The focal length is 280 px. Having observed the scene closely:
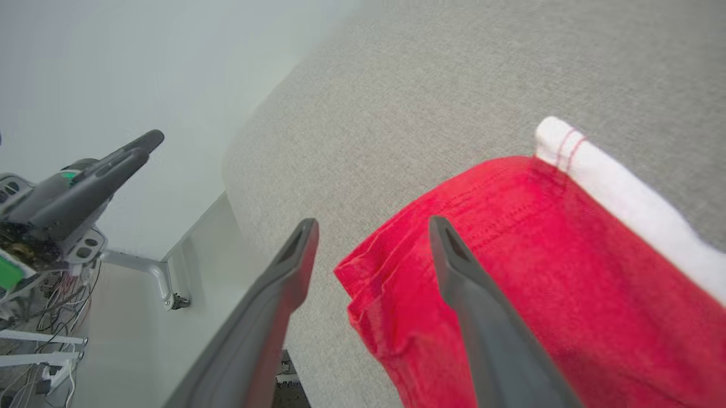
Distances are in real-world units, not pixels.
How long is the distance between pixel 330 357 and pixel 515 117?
0.235 meters

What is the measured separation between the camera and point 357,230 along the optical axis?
247 mm

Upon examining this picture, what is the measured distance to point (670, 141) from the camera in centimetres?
15.4

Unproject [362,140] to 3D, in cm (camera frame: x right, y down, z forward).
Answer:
(0.1, -6.4, 28.8)

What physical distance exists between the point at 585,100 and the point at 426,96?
4.94 inches

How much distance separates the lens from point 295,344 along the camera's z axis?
0.253m

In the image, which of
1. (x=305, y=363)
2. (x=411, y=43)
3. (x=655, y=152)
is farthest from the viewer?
(x=411, y=43)

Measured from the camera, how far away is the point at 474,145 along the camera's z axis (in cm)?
21.8

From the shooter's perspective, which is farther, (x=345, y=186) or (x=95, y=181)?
(x=345, y=186)

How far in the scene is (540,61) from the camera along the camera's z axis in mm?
222

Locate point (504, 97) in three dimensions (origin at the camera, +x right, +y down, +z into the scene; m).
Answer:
(0.115, -0.085, 0.223)

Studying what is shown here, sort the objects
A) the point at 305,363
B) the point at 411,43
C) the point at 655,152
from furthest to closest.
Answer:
the point at 411,43, the point at 305,363, the point at 655,152

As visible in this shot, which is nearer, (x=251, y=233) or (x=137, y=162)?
(x=137, y=162)

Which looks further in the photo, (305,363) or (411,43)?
(411,43)

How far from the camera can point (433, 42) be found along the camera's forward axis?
0.984 feet

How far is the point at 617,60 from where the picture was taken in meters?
0.192

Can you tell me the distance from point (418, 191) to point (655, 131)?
0.494ft

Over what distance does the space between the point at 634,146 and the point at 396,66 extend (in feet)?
0.756

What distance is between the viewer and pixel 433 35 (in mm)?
305

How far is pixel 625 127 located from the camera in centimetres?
16.9

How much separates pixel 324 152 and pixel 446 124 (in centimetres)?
13.7

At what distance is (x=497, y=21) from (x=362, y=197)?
8.57 inches

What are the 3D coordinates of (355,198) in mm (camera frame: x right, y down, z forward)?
(-6, -4, 262)
